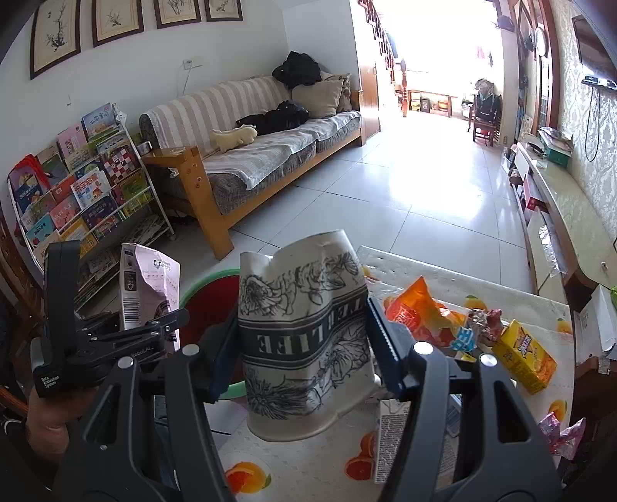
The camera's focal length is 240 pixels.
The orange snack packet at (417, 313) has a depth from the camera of 0.9 feet.
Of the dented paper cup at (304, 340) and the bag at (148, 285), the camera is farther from the bag.
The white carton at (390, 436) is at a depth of 0.6 feet.
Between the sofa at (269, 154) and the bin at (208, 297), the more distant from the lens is the sofa.
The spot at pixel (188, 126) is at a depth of 4.2 feet.
